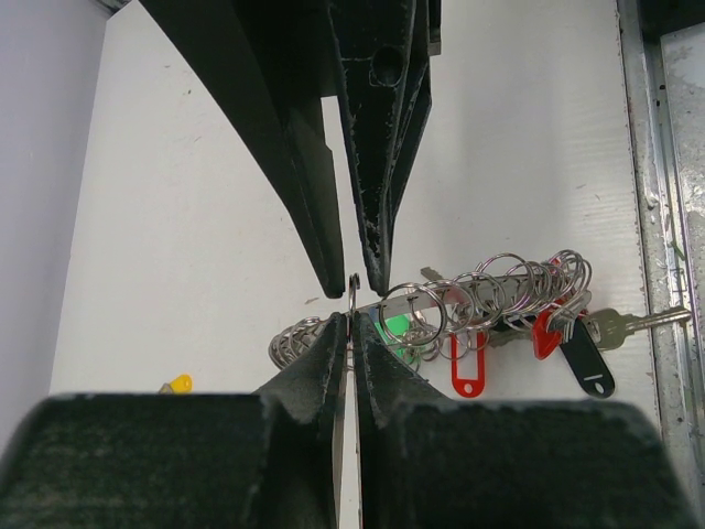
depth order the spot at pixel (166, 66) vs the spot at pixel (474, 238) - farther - The spot at pixel (166, 66).
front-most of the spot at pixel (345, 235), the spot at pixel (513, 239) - The spot at pixel (513, 239).
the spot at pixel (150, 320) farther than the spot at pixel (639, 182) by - 240mm.
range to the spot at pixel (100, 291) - 557mm.
